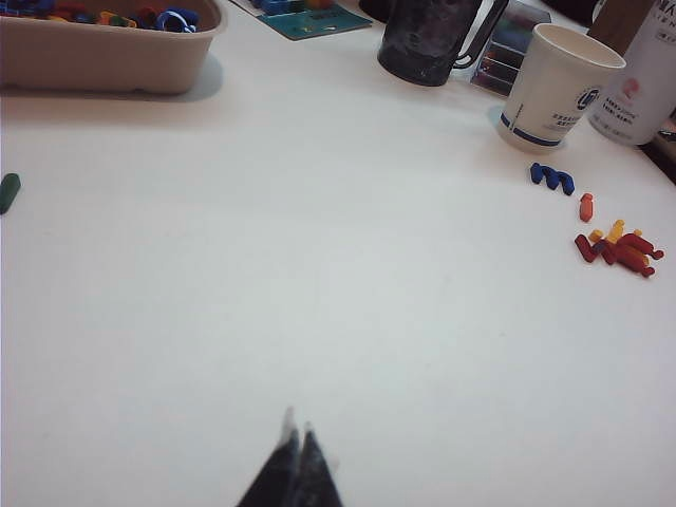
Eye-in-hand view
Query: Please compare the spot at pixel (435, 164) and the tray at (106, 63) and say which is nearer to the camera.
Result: tray at (106, 63)
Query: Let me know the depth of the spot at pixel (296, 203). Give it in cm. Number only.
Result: 28.2
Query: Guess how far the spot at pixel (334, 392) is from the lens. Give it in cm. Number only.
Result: 20.2
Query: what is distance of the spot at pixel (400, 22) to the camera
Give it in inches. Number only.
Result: 17.0
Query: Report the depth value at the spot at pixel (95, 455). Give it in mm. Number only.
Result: 161
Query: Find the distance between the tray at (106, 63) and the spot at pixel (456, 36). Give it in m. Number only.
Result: 0.292
